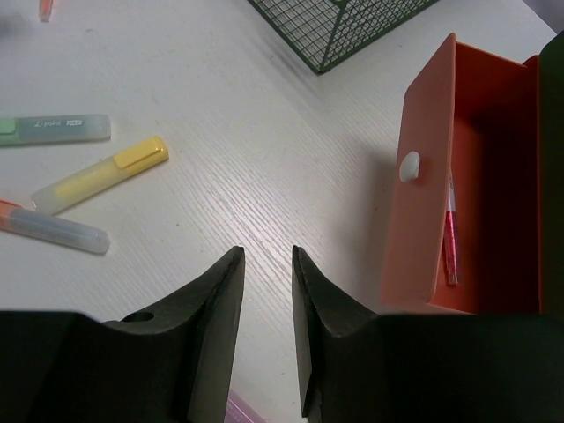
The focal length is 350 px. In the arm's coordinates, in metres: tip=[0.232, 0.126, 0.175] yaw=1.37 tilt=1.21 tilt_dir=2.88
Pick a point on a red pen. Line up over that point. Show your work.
Red pen: pixel (450, 238)
Going straight down, the gripper lands at: (243, 293)
Gap right in the image ~ 0.147 m
Gap up in the image ~ 0.035 m
Image right, in the arm's axes = (cos(yaw), sin(yaw)) = (cos(1.37), sin(1.37)) = (0.199, 0.980)
Image up, in the arm's axes = (-sin(yaw), cos(yaw)) = (-0.980, 0.199)
Move = gap right * image right + gap up * image up = 0.147 * (0.199, 0.980) + 0.035 * (-0.980, 0.199) = (-0.005, 0.151) m
Goal = tip + move = (0.232, 0.126) + (-0.005, 0.151) = (0.227, 0.277) m
Distance to move = sqrt((-0.005)**2 + 0.151**2) = 0.151 m
Lined up before the move (within 0.02 m)? 0.151 >= 0.02, so no
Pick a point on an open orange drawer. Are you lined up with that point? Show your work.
Open orange drawer: pixel (467, 185)
Going straight down, the gripper lands at: (243, 293)
Gap right in the image ~ 0.170 m
Gap up in the image ~ 0.081 m
Image right, in the arm's axes = (cos(yaw), sin(yaw)) = (cos(1.37), sin(1.37)) = (0.199, 0.980)
Image up, in the arm's axes = (-sin(yaw), cos(yaw)) = (-0.980, 0.199)
Move = gap right * image right + gap up * image up = 0.170 * (0.199, 0.980) + 0.081 * (-0.980, 0.199) = (-0.046, 0.183) m
Goal = tip + move = (0.232, 0.126) + (-0.046, 0.183) = (0.186, 0.309) m
Distance to move = sqrt((-0.046)**2 + 0.183**2) = 0.189 m
Lined up (within 0.02 m)? 0.189 >= 0.02, so no
